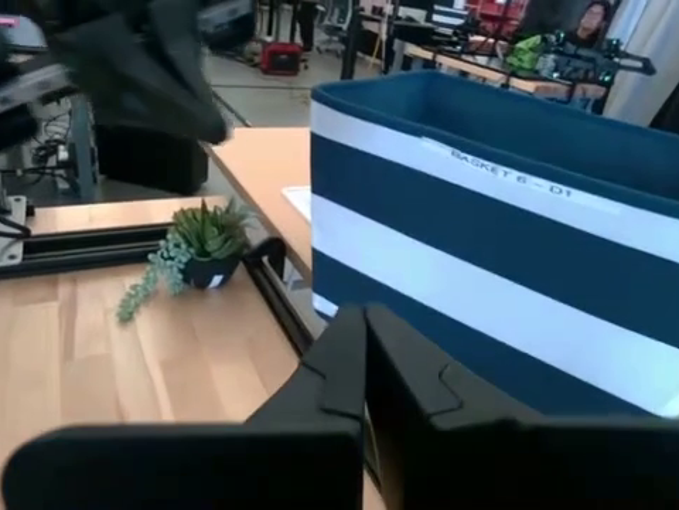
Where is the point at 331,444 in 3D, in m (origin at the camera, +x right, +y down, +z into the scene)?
(-0.001, 0.014, 0.034)

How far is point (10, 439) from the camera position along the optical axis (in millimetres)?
367

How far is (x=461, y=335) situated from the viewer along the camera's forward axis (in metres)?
0.43

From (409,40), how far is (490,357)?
376.4cm

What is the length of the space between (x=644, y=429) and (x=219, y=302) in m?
0.57

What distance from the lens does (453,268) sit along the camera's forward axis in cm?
40.0

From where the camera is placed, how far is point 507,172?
33.9 centimetres

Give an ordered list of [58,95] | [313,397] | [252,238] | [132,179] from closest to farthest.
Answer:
[313,397]
[58,95]
[252,238]
[132,179]

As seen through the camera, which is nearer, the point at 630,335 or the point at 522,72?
the point at 630,335

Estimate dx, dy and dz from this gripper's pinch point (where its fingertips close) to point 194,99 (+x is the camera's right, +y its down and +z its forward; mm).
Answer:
(-79, -98, 121)

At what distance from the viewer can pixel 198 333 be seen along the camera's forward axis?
0.52 metres

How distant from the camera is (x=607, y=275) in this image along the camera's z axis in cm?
33.8

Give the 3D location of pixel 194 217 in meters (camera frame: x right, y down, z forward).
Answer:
(-0.179, -0.046, 0.556)

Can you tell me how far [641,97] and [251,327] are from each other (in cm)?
435.9

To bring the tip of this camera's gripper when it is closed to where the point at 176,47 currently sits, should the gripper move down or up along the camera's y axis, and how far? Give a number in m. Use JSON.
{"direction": "up", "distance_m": 0.129}

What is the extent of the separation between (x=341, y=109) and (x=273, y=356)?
0.903ft

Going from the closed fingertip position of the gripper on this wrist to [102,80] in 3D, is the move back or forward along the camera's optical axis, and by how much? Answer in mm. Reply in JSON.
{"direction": "forward", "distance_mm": 118}

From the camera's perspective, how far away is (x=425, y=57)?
358.4 cm

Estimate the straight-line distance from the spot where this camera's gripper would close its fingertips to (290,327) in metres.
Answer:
0.44

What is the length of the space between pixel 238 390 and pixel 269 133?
777 millimetres

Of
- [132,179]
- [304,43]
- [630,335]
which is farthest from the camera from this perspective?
[304,43]

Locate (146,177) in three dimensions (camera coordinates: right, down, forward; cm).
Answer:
(-106.4, -42.4, 245.6)

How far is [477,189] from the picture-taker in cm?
35.6

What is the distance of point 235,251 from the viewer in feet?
1.82

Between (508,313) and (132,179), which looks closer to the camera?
(508,313)

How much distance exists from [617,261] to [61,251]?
622mm
